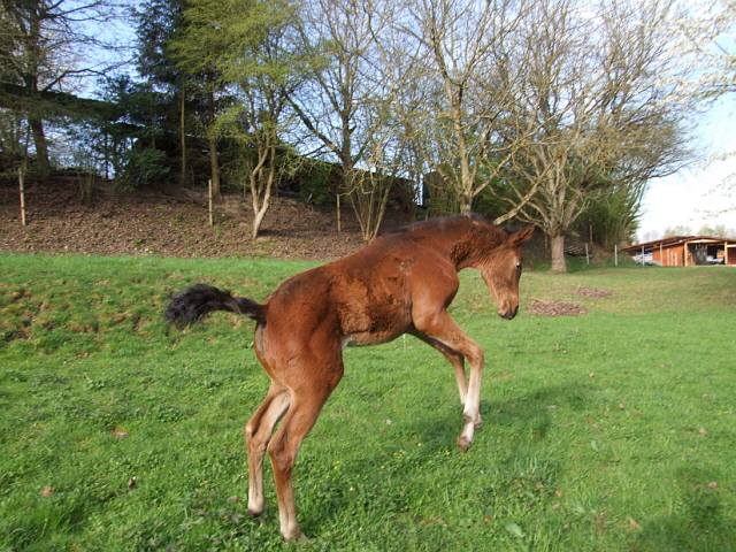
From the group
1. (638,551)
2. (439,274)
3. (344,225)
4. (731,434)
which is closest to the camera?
(638,551)

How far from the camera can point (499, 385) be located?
738cm

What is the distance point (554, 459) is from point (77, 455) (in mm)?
4623

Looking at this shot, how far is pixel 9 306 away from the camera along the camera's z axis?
9156mm

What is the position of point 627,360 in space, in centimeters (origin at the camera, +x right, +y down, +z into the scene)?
(521, 170, 955)

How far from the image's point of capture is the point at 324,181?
30.8 meters

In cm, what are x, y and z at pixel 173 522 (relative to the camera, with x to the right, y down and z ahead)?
(-146, 184, 355)

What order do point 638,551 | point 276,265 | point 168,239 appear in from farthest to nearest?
point 168,239 > point 276,265 > point 638,551

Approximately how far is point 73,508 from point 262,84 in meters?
23.4

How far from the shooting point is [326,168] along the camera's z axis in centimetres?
2717

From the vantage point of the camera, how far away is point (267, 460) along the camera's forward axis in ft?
17.1

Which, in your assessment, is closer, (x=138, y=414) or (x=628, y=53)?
(x=138, y=414)

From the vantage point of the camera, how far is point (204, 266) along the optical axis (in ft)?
47.6

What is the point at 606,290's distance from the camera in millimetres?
21125

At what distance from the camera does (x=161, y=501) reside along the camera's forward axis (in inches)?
152

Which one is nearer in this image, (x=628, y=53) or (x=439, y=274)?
(x=439, y=274)

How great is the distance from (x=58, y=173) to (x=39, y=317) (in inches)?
741

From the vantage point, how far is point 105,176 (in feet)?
83.1

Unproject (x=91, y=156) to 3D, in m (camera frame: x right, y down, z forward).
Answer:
(-13.65, -5.87, 23.45)

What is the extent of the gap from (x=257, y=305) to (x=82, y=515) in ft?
6.84

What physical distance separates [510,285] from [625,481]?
2052 mm

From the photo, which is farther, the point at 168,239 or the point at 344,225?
the point at 344,225

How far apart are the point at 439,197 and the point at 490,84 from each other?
1453cm
